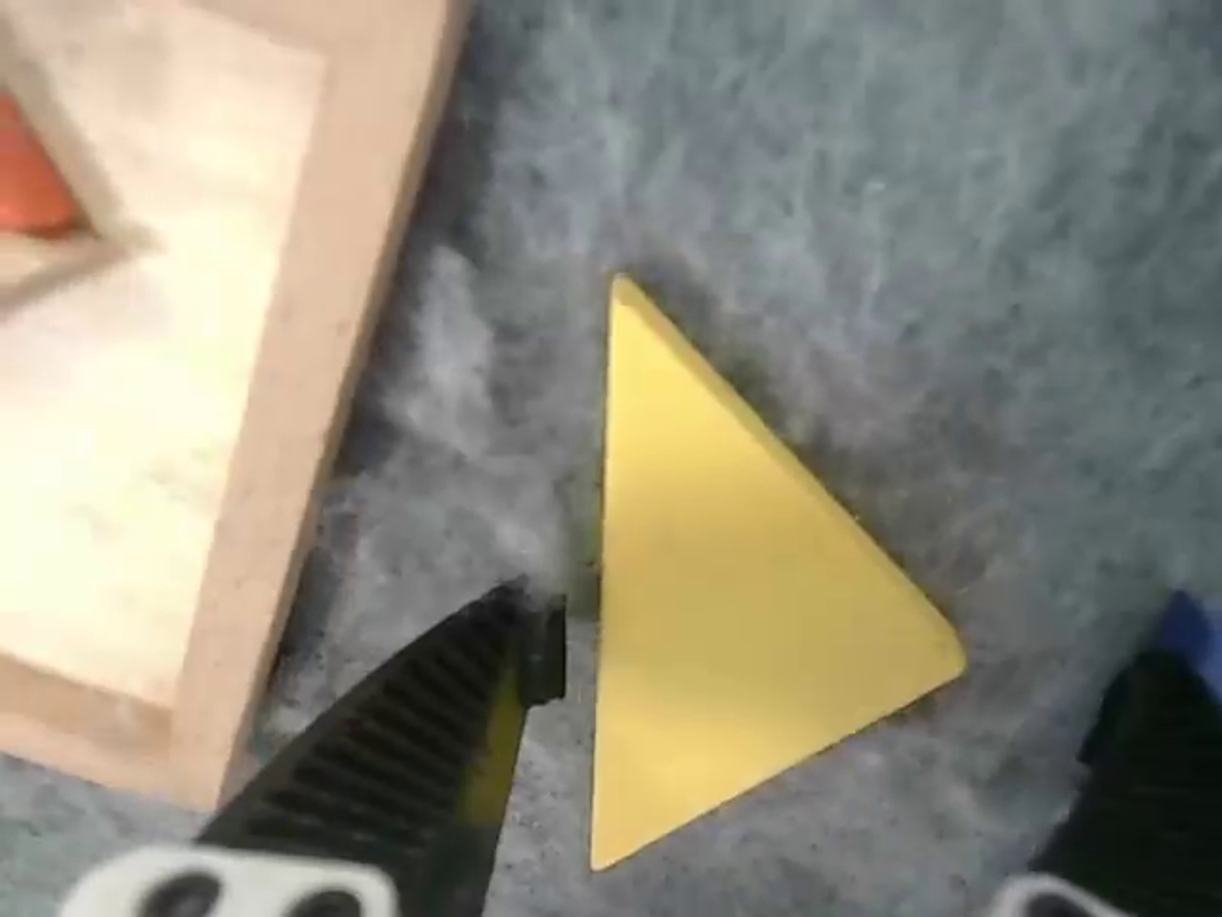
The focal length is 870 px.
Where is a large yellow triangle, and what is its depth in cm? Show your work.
Pixel: (766, 631)
Opposite edges: (603, 572), (912, 583)
Span in pixels = √((912 - 603)² + (583 - 572)²) = 309 px
Actual span ≈ 4.1 cm
Distance from the camera = focal length · actual span / span in pixels = 870 · 4.1 / 309 = 11.5 cm
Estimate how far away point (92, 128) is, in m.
0.093
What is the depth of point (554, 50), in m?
0.090
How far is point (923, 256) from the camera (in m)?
0.098
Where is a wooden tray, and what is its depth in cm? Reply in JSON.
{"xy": [239, 142], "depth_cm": 9.3}
